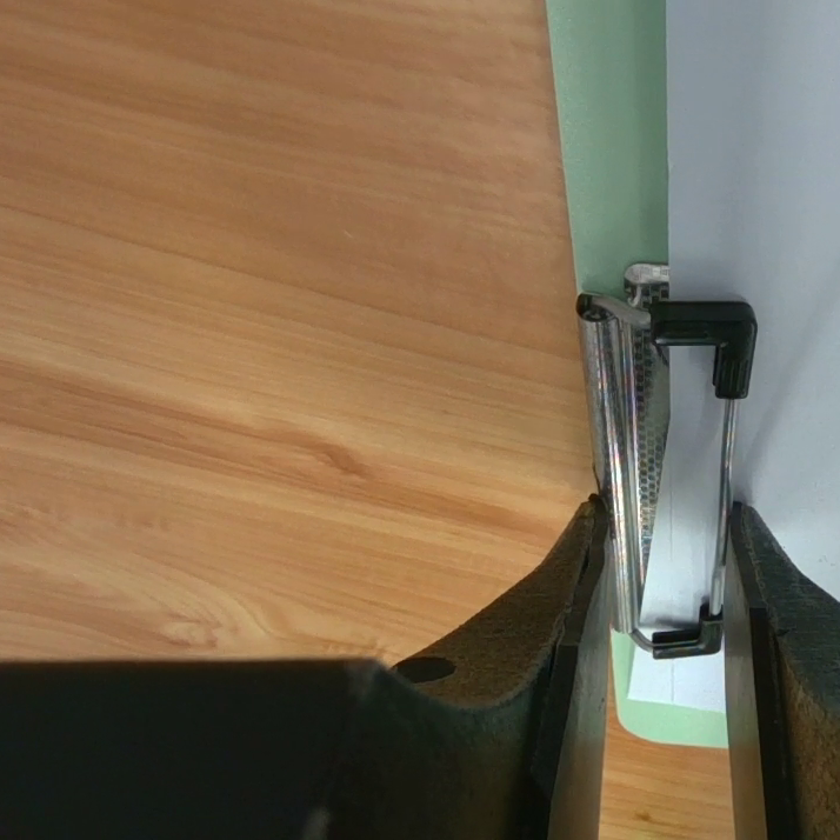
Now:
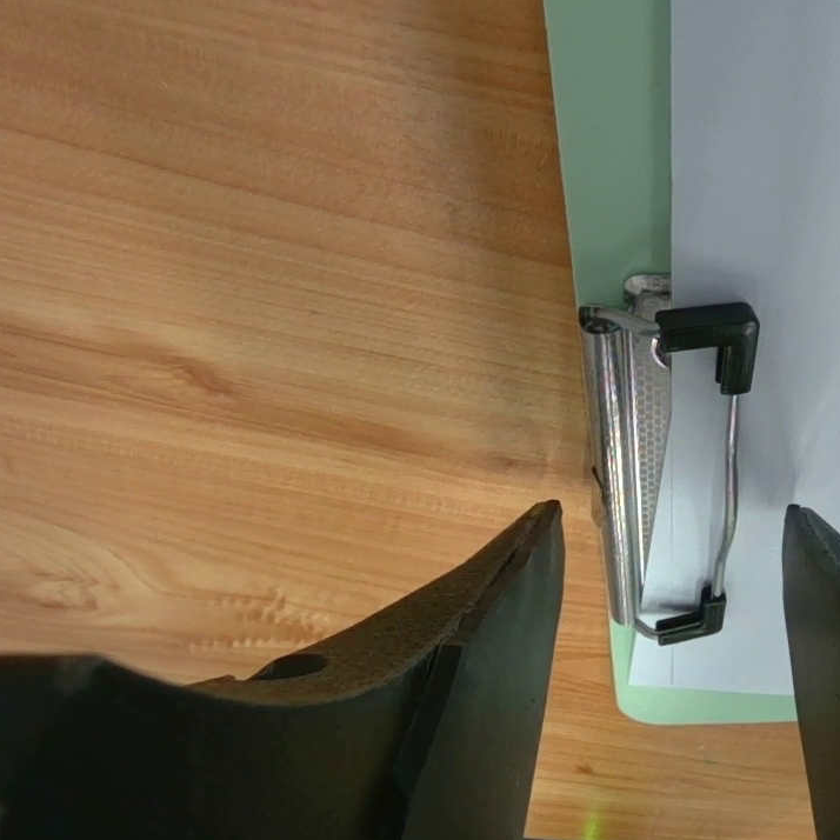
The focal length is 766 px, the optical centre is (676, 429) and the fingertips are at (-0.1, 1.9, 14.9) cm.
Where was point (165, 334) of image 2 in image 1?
[316, 425]
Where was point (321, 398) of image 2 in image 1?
[442, 481]
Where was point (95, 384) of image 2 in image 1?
[249, 462]
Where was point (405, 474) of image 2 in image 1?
[507, 548]
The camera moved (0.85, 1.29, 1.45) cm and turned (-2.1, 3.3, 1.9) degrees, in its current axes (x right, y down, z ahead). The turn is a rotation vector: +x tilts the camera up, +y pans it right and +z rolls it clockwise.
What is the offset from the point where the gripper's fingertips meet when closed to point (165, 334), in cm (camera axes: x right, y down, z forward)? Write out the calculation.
In image 1: (316, 425)
Lens distortion: small
With the camera's turn undone = (316, 425) rotated by (2.1, -3.3, -1.9) degrees = (260, 409)
Disparity in x = 260 - 165 = 95 px
Pixels from centre = 260 - 676 = -416 px
Depth = (focal length × move right - pixels from centre × move ahead) / disparity = (766 × 0.85 - (-416) × 1.45) / 95 = (651.1 - (-603.2)) / 95 = 1254.3 / 95 = 13.2 cm
Right of the camera = (x - centre x) × depth / focal length = (165 - 676) × 13.2 / 766 = -8.8 cm
Down from the camera = (y - centre y) × depth / focal length = (334 - 429) × 13.2 / 766 = -1.6 cm
From the fingertips = (right, down, depth) - fingertips = (-8.8, -1.6, 13.2) - (-0.1, 1.9, 14.9) = (-8.7, -3.5, -1.7) cm
Would closing now pinch that exact spot? no
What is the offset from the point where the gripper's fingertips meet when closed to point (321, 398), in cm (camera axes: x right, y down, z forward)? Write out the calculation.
In image 1: (442, 481)
Lens distortion: small
With the camera's turn undone = (442, 481) rotated by (2.1, -3.3, -1.9) degrees = (395, 462)
Disparity in x = 395 - 321 = 74 px
Pixels from centre = 395 - 676 = -281 px
Depth = (focal length × move right - pixels from centre × move ahead) / disparity = (766 × 0.85 - (-281) × 1.45) / 74 = (651.1 - (-407.45)) / 74 = 1058.55 / 74 = 14.3 cm
Right of the camera = (x - centre x) × depth / focal length = (321 - 676) × 14.3 / 766 = -6.6 cm
Down from the camera = (y - centre y) × depth / focal length = (398 - 429) × 14.3 / 766 = -0.6 cm
From the fingertips = (right, down, depth) - fingertips = (-6.6, -0.6, 14.3) - (-0.1, 1.9, 14.9) = (-6.5, -2.5, -0.6) cm
Would closing now pinch that exact spot? no
